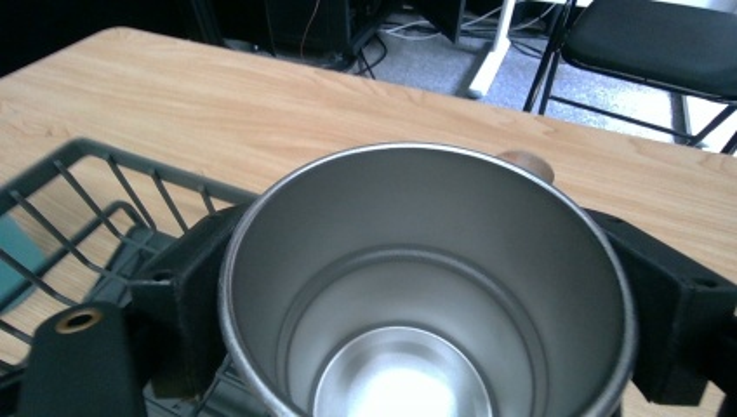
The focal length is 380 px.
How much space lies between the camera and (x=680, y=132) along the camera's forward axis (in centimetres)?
118.1

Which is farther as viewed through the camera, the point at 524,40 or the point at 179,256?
the point at 524,40

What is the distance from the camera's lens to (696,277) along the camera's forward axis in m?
0.06

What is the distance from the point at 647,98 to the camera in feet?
4.64

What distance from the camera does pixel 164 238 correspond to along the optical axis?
0.21 metres

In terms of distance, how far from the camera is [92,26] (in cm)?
117.5

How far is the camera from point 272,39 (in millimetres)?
1384

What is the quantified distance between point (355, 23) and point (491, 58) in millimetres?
594

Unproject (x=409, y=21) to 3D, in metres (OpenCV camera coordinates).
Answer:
(0.214, -0.963, 1.944)

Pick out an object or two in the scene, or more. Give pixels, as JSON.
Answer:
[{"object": "steel cup", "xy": [424, 287]}]

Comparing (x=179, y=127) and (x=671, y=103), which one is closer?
(x=179, y=127)

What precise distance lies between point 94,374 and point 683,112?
179.8 centimetres

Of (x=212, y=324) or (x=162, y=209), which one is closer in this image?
(x=212, y=324)

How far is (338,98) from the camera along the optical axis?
0.38 metres

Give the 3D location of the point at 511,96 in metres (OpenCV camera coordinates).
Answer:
(0.555, -0.431, 1.452)

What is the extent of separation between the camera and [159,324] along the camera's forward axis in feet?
0.20

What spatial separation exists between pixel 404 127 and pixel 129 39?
39.3 centimetres

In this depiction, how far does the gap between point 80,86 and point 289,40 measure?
123.7cm
